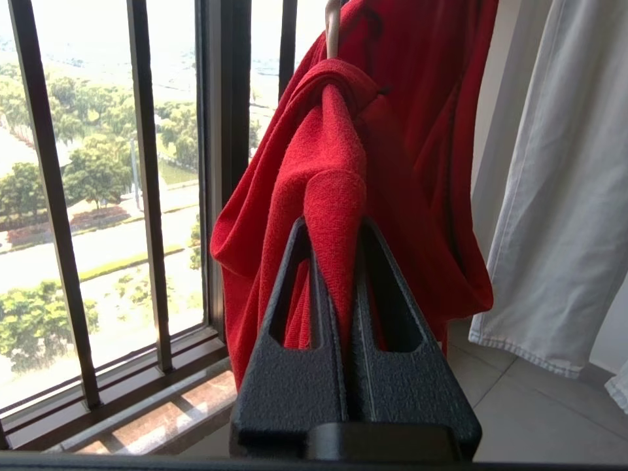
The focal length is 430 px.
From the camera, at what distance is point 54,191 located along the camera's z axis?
0.584 meters

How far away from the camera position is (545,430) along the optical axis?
3.755 ft

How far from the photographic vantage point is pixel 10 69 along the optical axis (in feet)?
1.732

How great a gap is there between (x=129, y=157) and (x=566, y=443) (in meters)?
1.234

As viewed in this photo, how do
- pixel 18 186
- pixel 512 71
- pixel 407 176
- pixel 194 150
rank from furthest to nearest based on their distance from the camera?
pixel 512 71 > pixel 194 150 > pixel 18 186 > pixel 407 176

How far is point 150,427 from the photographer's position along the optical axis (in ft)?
2.363

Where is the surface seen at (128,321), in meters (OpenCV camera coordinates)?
(-0.325, 0.151, 0.731)

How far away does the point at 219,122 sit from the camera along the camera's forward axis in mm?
723

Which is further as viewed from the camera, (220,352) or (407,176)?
(220,352)

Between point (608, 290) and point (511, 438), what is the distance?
65.1cm

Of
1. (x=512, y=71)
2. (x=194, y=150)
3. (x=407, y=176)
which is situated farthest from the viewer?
(x=512, y=71)

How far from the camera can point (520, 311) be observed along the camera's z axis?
75.7cm

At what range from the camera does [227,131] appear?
733mm

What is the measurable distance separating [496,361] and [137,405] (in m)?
1.093

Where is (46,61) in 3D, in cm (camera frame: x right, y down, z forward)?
(-35.9, -23.3, 55.4)

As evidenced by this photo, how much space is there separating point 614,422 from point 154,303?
125.5cm

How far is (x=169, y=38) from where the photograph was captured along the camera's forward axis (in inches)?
26.38

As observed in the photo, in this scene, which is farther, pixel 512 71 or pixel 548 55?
pixel 512 71

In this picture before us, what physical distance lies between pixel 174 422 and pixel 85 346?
211mm

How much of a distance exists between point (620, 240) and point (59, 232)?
0.806 meters

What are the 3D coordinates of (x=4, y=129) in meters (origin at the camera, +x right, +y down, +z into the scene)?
(-0.404, -0.138, 0.537)

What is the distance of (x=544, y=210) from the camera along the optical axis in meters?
0.696
